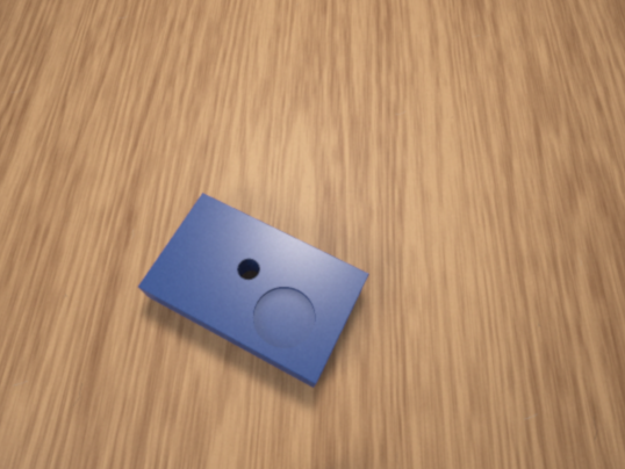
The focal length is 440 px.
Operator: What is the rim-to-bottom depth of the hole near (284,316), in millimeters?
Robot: 3
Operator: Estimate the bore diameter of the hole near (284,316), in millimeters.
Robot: 36
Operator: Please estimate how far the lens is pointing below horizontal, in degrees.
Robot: 66
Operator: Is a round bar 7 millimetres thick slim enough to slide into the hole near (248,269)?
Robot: yes
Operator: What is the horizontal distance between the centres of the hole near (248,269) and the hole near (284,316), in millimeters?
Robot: 36
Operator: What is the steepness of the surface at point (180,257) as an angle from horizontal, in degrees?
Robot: 0
